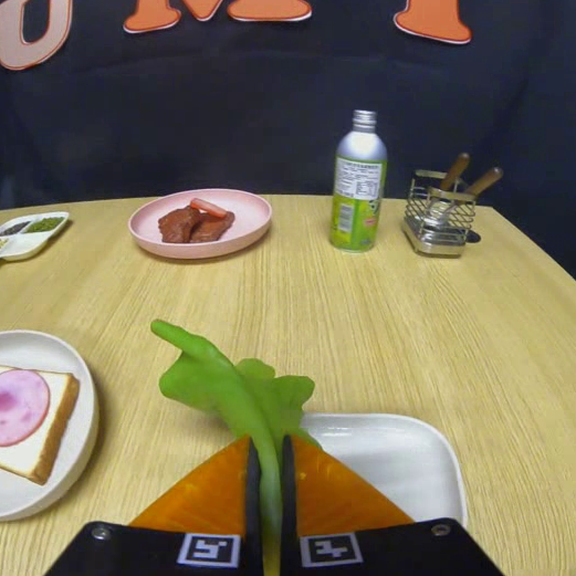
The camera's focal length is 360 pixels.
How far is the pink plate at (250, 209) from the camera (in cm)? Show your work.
True size ~ 21.0 cm
Edges: (130, 228), (270, 219)
Apparent size = sqrt((270 - 130)**2 + (228 - 219)**2) = 140 px
Depth = focal length * true size / apparent size = 360 * 21.0 / 140 = 54.0 cm
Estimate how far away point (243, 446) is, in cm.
12.9
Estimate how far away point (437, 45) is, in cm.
47.1
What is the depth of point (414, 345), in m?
0.313
